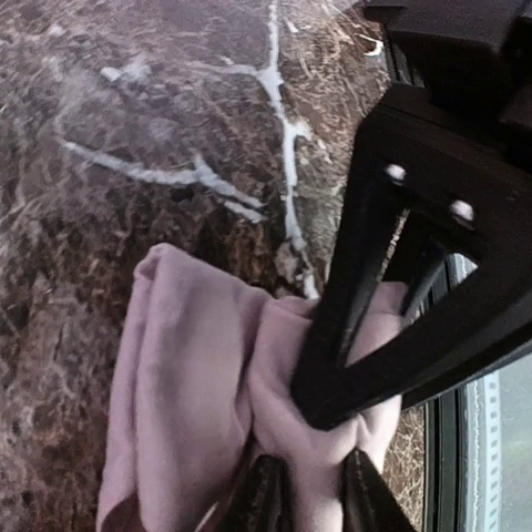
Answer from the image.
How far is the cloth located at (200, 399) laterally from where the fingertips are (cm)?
left: 2.8cm
